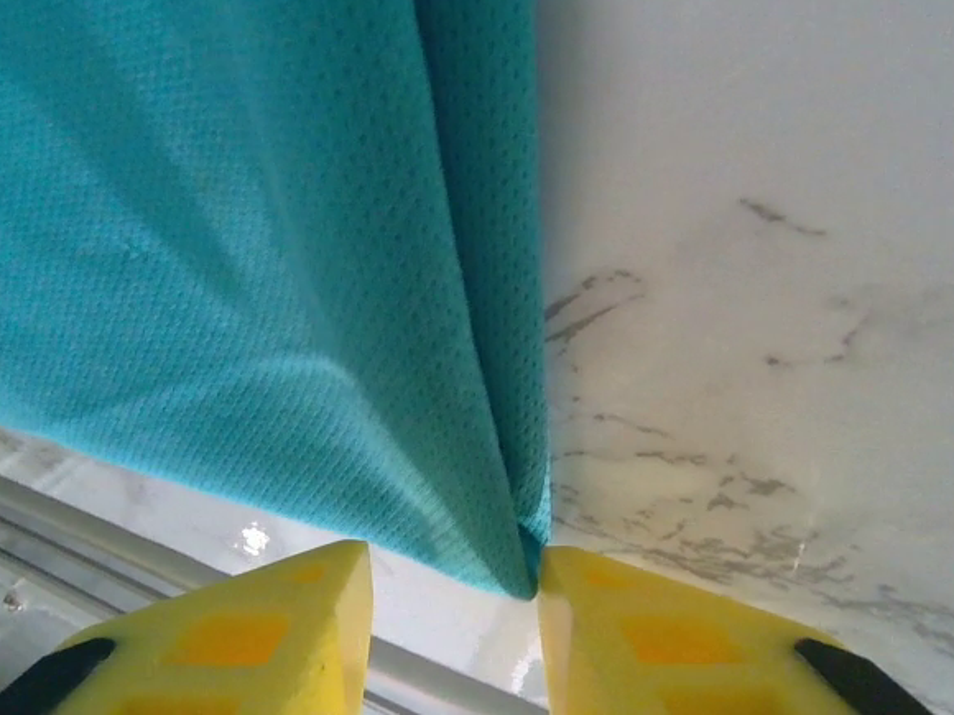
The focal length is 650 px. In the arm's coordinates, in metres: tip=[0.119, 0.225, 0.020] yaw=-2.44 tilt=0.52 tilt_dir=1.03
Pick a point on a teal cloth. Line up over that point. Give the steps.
Teal cloth: pixel (231, 156)
Going straight down, the gripper lands at: (463, 564)
Error right in the image ≈ -0.034 m
Error up in the image ≈ 0.055 m
Image right, in the arm's axes = (cos(yaw), sin(yaw)) = (cos(-2.44), sin(-2.44)) = (-0.764, -0.645)
Image up, in the arm's axes = (-sin(yaw), cos(yaw)) = (0.645, -0.764)
Move = error right × image right + error up × image up = -0.034 × (-0.764, -0.645) + 0.055 × (0.645, -0.764) = (0.061, -0.020) m
Target = tip + move = (0.119, 0.225) + (0.061, -0.020) = (0.180, 0.205) m
Length of the move = √(0.061² + (-0.020)²) = 0.064 m
Already lined up (within 0.02 m)? 0.064 ≥ 0.02, so no
